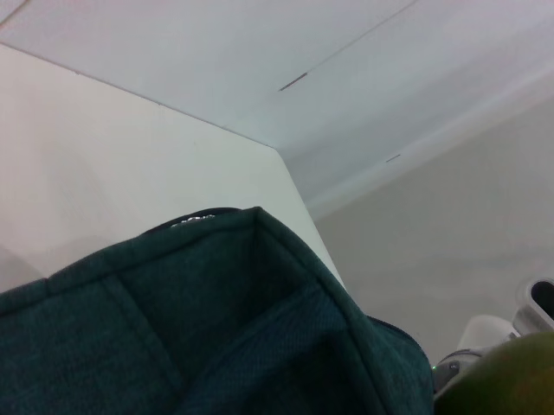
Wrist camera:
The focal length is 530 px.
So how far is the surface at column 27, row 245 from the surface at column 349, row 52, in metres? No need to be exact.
about 0.50 metres
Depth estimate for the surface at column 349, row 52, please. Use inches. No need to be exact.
about 28 inches
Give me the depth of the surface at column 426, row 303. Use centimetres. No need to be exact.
about 161 centimetres
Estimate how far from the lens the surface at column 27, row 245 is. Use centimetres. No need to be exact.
about 36 centimetres
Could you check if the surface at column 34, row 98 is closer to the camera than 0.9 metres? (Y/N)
Y
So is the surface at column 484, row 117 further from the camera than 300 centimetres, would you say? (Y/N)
N
